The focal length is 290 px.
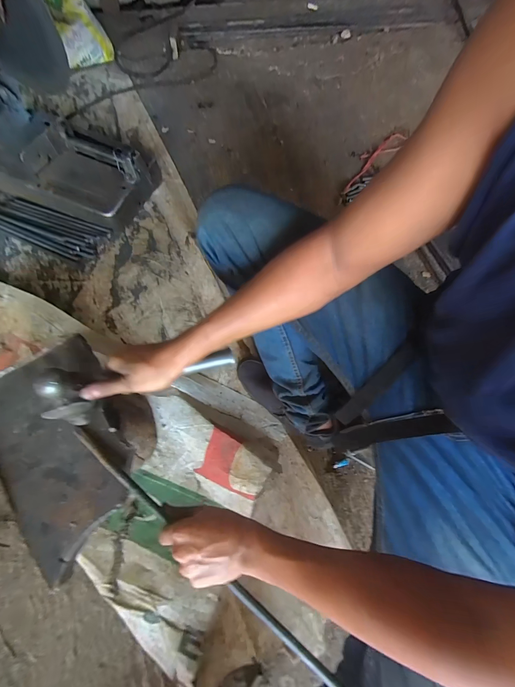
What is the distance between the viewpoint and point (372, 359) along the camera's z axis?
0.402 m

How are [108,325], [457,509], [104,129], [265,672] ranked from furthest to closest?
[104,129]
[108,325]
[265,672]
[457,509]

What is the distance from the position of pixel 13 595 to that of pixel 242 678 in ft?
1.451

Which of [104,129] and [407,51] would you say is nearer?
[104,129]

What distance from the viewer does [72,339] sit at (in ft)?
1.570

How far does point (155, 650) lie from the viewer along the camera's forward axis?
19.58 inches

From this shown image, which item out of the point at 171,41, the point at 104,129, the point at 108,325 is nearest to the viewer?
the point at 108,325

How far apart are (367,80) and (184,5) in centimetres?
90.9

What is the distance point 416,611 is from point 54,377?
40.3 centimetres

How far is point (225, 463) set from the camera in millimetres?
589

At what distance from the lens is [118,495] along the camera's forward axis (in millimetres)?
408

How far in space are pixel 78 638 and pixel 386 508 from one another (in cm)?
59.0

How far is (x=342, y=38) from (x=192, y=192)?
1.011 meters

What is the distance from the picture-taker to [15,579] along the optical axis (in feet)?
1.791

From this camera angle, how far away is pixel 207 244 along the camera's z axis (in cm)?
43.9

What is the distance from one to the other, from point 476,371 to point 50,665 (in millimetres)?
802

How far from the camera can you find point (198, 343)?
0.367 meters

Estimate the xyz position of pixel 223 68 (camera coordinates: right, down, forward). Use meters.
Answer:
(-0.129, -1.047, 1.161)

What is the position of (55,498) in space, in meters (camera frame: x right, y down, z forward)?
(-0.274, 0.211, 0.396)

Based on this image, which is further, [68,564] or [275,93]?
[275,93]

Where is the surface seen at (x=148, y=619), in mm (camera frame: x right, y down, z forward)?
(-190, 483, 502)

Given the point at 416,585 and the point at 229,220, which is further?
the point at 229,220

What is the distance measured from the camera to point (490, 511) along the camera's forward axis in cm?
34.8
